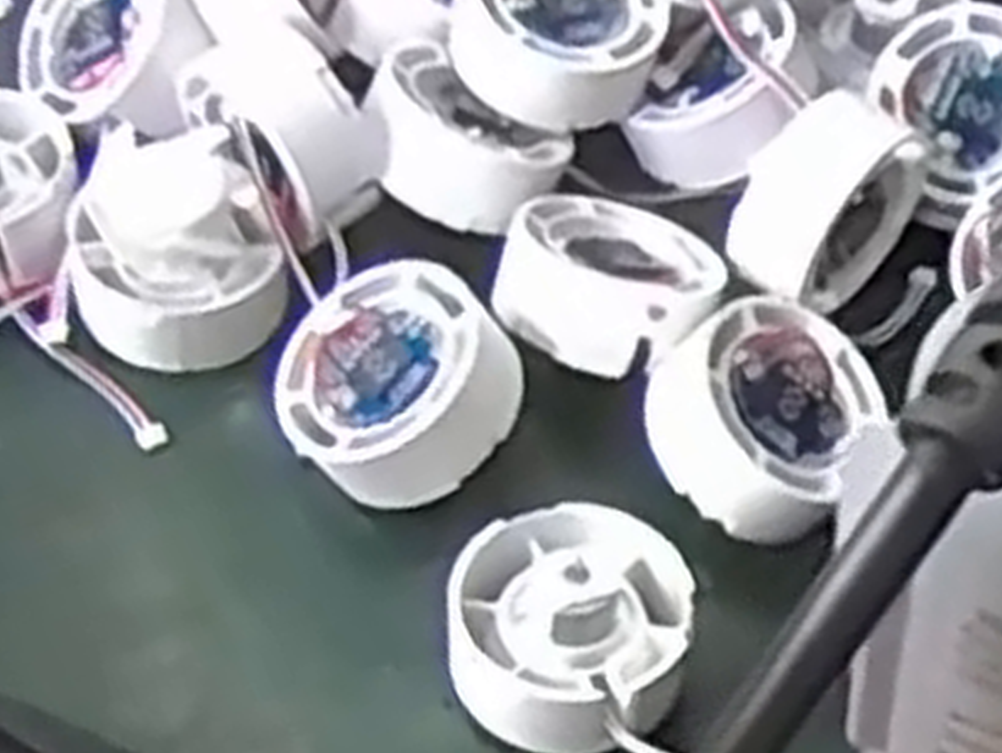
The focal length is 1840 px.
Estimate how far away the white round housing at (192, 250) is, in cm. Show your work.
Edge pixels: (192, 128), (192, 374)
Real size ≈ 6.2 cm
Size in the image = 374 - 128 = 246 px
Depth = focal length · real size / size in the image = 1840 · 6.2 / 246 = 46.4 cm
